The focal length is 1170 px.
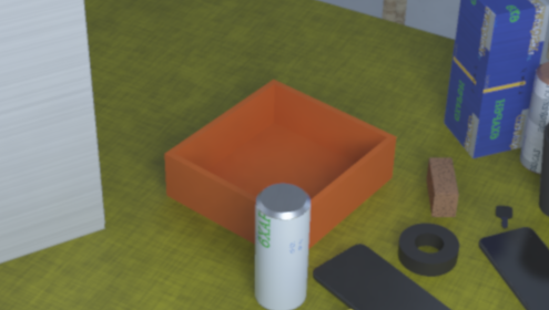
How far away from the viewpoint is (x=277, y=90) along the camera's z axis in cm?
142.0

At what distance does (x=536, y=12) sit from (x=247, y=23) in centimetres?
47.5

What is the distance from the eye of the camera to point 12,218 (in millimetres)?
1226

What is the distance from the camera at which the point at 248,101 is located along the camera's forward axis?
1.389m

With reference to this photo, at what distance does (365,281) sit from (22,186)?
367 mm

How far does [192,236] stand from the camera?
4.229 feet

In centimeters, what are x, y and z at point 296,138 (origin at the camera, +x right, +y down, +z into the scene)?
(2.7, -2.0, 142.8)

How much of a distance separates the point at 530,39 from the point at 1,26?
591mm

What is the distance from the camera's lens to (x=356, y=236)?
1293 mm

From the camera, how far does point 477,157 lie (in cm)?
141.0

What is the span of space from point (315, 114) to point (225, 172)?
0.422 feet

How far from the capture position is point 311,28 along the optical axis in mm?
1637

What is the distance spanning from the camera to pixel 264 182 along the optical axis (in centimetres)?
136.1

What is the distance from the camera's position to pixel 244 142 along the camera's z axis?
1417mm

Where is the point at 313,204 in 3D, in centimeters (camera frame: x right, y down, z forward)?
(4.1, 5.2, 124.2)

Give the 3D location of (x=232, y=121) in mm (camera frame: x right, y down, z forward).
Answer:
(-49, -40, 1376)

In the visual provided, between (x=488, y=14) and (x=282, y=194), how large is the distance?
1.121 feet
